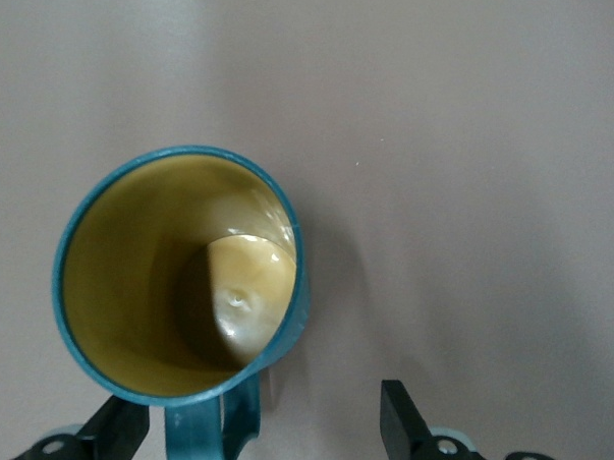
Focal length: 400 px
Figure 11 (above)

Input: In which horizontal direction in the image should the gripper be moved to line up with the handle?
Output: Left.
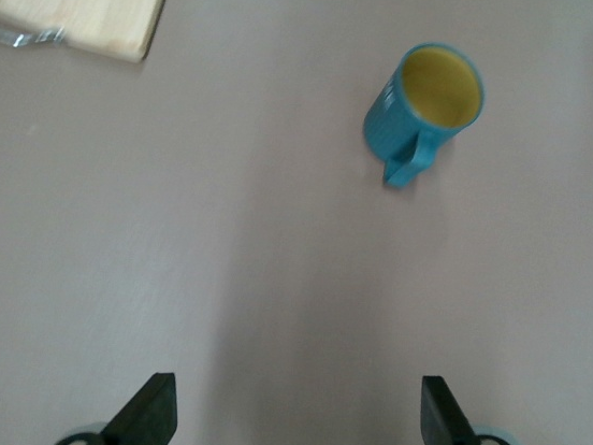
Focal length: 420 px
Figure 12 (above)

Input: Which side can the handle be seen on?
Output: Right.
